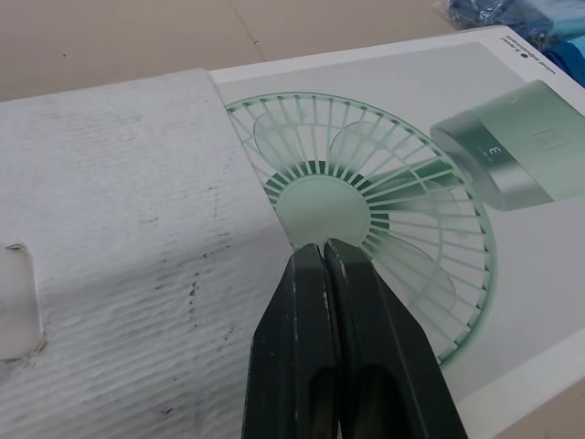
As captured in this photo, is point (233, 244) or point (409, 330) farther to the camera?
point (233, 244)

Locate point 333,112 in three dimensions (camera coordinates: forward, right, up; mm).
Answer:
(141, 16, 43)

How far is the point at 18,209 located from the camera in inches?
4.01

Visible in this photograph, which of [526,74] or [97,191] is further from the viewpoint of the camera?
[526,74]

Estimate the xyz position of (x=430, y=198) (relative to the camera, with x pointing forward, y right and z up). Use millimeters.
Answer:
(123, 47, 8)

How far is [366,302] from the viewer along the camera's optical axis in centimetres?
7.0

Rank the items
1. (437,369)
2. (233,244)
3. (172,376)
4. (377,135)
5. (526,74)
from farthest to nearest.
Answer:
(526,74)
(377,135)
(233,244)
(172,376)
(437,369)

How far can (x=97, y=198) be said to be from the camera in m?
0.11

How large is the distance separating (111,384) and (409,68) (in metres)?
0.17

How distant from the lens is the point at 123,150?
11.7cm

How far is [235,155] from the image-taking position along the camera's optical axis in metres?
0.12

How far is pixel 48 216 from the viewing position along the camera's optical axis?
0.10 metres

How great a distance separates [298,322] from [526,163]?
0.394ft

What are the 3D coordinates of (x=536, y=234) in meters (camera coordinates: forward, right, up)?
(0.119, 0.081, -0.004)

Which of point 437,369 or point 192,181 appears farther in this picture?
point 192,181

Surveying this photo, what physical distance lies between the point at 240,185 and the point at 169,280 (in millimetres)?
38

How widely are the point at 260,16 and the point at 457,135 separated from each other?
0.25 meters

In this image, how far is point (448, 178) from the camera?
0.13 meters

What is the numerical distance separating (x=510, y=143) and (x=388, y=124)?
0.05m

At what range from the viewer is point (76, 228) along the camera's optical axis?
0.10 meters

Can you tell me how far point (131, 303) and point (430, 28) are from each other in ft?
1.20

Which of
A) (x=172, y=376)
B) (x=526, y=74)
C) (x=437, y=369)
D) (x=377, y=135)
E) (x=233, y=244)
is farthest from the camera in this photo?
(x=526, y=74)

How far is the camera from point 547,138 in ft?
0.47
